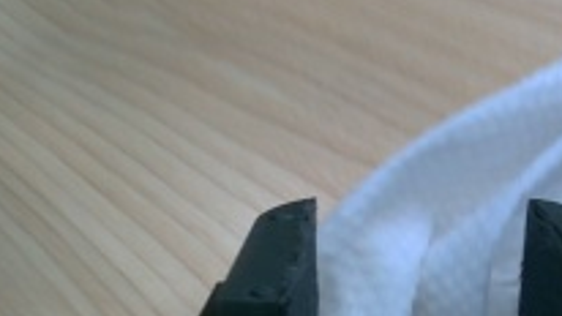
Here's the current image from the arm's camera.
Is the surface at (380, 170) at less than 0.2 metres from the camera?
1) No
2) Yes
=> 2) Yes
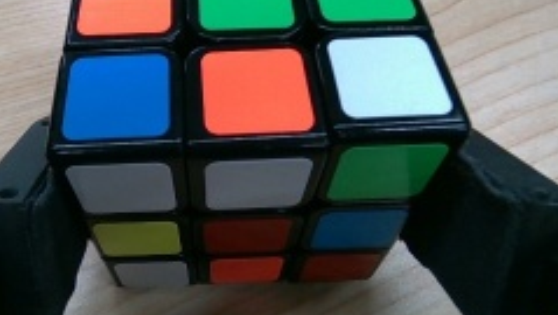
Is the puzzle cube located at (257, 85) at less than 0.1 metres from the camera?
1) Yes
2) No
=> 1) Yes
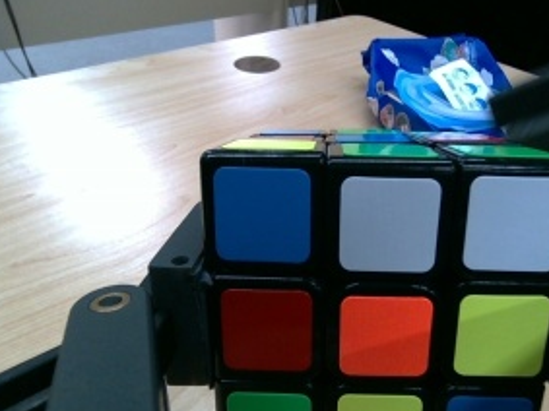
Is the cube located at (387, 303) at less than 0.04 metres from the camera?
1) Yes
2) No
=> 2) No
